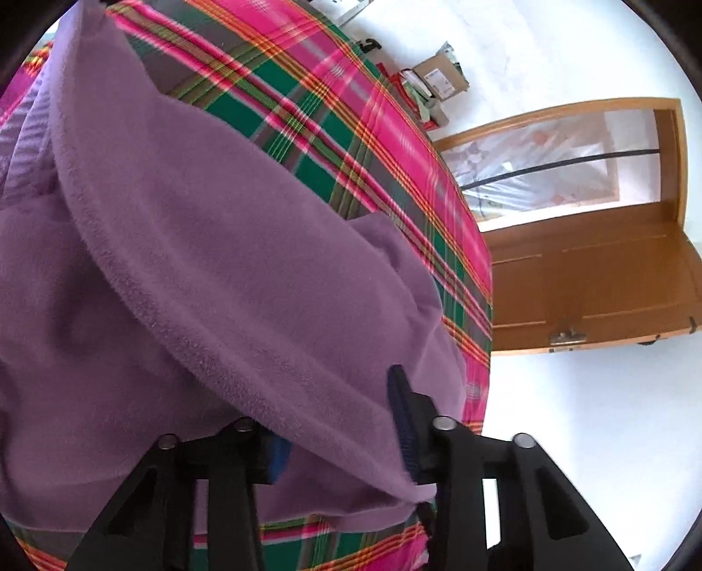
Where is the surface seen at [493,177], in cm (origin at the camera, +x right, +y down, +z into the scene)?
(92.6, -80.5, 142.7)

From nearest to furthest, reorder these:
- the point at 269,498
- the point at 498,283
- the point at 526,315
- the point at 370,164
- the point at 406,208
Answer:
1. the point at 269,498
2. the point at 370,164
3. the point at 406,208
4. the point at 526,315
5. the point at 498,283

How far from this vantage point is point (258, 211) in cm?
12.2

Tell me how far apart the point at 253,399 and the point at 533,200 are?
1.98m

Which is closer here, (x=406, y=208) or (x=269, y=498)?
(x=269, y=498)

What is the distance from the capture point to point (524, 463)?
0.06 m

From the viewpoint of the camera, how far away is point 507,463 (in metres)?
0.07

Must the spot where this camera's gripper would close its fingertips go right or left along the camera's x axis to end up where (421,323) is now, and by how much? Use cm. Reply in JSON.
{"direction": "right", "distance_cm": 5.4}

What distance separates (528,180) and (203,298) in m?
1.89

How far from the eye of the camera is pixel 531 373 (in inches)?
46.07

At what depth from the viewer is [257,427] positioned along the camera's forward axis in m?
0.08

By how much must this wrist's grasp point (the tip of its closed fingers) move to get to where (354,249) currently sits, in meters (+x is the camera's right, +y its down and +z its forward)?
(0.003, -0.066, 0.027)

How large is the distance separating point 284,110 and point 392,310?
0.562ft

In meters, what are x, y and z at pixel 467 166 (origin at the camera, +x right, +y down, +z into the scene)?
(0.746, -0.861, 1.438)

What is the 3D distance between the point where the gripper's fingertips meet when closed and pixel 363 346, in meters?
0.03

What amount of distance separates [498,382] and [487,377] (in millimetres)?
1022

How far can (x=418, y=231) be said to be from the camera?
30.1 cm

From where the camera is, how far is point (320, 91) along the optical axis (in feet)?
0.65

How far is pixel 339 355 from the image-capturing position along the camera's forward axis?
14.2cm

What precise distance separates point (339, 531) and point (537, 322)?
1267 millimetres

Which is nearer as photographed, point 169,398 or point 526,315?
point 169,398

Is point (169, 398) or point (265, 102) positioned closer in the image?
point (169, 398)

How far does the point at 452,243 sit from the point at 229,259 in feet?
1.18

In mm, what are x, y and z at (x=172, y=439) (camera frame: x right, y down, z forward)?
(-59, 45, 67)

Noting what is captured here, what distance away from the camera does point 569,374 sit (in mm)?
1014

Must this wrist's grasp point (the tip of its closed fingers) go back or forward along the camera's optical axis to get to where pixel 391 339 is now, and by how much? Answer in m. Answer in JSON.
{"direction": "forward", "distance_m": 0.039}

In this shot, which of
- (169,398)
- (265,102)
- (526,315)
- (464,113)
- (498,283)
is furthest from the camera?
(498,283)
